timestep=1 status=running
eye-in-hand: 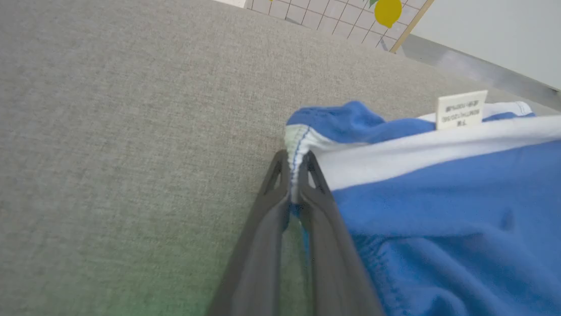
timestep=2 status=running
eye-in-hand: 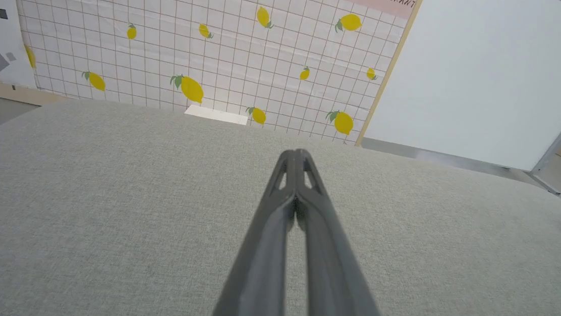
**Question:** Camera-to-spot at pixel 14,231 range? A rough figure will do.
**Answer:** I'd say 197 millimeters.

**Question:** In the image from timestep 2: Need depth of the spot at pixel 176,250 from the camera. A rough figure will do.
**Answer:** Its depth is about 214 millimeters.

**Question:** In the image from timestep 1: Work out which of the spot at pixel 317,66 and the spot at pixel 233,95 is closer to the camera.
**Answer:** The nearer one is the spot at pixel 233,95.

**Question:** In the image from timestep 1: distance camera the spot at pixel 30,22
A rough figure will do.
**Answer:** Roughly 131 millimeters.

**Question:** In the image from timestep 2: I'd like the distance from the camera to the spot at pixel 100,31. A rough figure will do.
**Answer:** I'd estimate 770 millimeters.

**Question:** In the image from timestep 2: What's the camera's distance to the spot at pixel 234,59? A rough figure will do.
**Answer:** 826 millimeters or so.

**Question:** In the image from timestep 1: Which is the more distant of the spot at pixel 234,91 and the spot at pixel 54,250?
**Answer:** The spot at pixel 234,91 sits farther back.

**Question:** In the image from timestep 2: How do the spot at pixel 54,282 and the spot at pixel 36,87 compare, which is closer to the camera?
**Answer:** The spot at pixel 54,282 is closer.

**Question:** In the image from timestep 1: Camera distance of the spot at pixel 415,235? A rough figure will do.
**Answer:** 110 millimeters from the camera.

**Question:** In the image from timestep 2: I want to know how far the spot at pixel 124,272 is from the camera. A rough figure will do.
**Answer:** Its depth is about 192 millimeters.

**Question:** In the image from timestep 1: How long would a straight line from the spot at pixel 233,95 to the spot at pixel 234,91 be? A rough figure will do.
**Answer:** I'd say 3 millimeters.

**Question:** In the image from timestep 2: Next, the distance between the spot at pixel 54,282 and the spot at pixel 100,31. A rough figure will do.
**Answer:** Looks like 893 millimeters.

